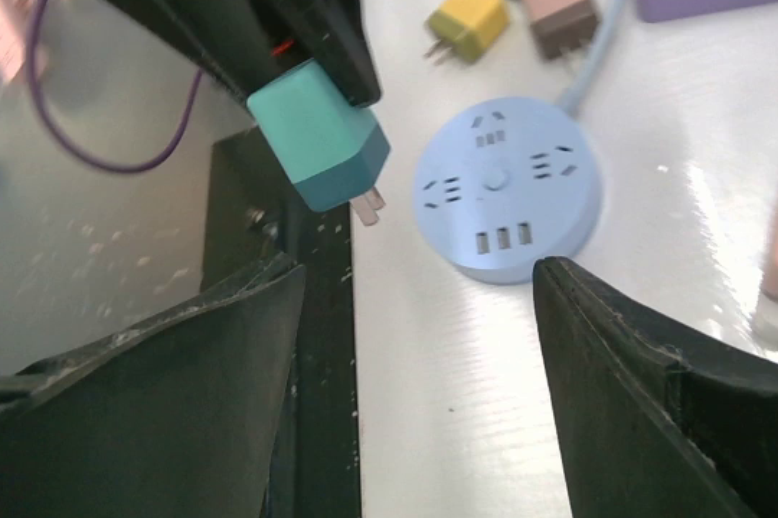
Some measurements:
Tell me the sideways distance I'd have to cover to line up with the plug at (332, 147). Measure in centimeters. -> left by 2.8
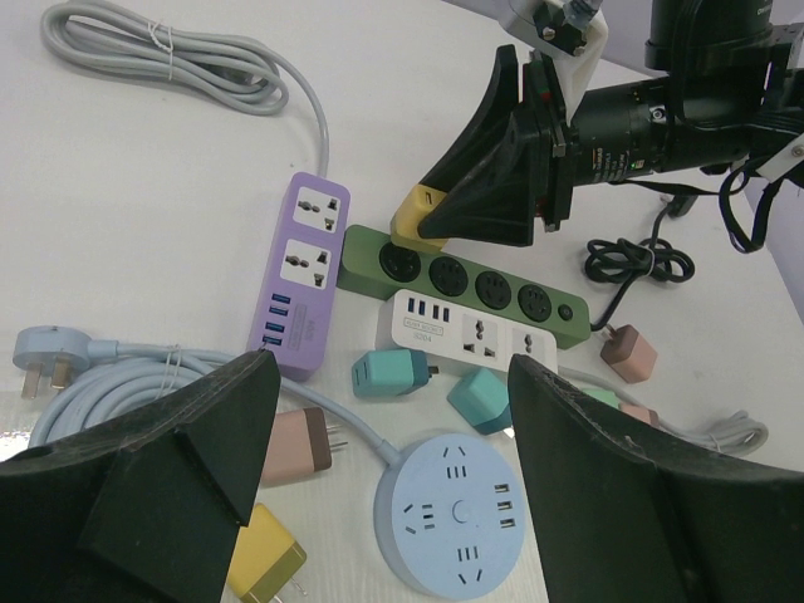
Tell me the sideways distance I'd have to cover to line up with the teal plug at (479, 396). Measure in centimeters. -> right by 5.8
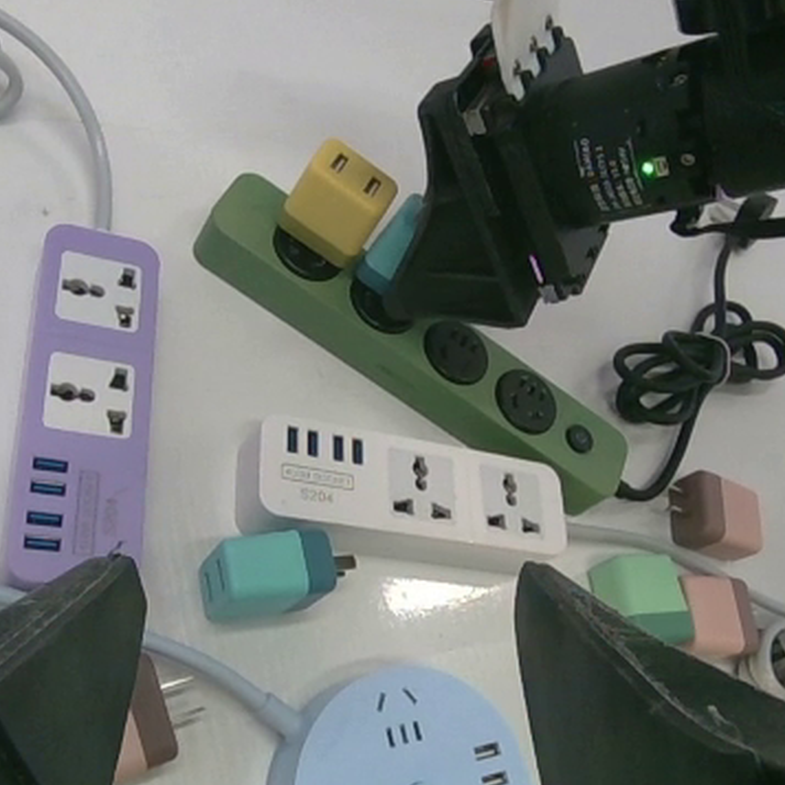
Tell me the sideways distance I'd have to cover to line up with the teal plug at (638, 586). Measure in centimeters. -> right by 14.7
